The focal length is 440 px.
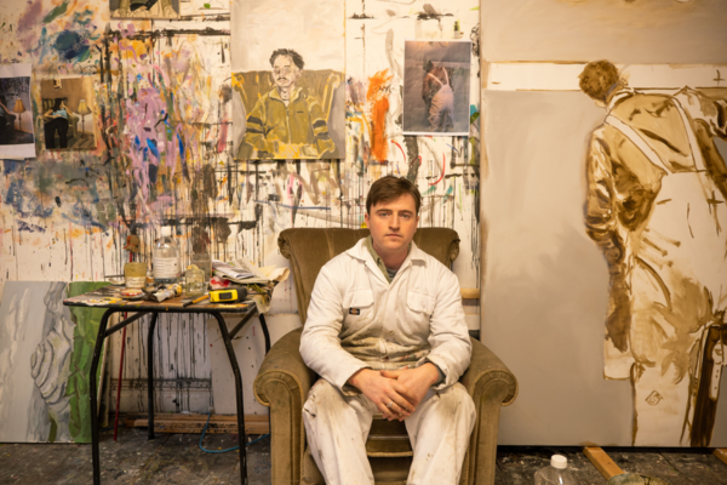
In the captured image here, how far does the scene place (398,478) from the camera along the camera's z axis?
135 centimetres

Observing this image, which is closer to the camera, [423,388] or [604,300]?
[423,388]

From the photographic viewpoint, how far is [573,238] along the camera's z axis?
2070 mm

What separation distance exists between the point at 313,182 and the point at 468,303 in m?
1.03

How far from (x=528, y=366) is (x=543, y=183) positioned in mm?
868

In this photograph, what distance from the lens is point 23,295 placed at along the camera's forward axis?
2287 mm

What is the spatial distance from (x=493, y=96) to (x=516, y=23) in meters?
0.35

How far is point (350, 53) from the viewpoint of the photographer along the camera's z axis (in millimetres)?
2191

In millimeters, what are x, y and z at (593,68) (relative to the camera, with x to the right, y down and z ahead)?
(1068, -809, 2049)

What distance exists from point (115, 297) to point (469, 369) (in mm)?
1416

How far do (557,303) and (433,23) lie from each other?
4.88 ft

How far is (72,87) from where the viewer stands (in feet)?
7.39

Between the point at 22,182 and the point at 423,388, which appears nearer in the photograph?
the point at 423,388

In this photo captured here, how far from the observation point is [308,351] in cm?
152

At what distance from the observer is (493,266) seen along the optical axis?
6.91ft

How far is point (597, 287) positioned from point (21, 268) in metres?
2.93

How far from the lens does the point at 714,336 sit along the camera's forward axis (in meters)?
2.06

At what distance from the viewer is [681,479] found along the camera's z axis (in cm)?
189

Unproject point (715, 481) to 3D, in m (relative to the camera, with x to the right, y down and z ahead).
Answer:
(1.49, 1.02, 1.87)

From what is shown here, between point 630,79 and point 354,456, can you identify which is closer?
point 354,456

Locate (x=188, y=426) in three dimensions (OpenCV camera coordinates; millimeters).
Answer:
(-888, 931, 2232)
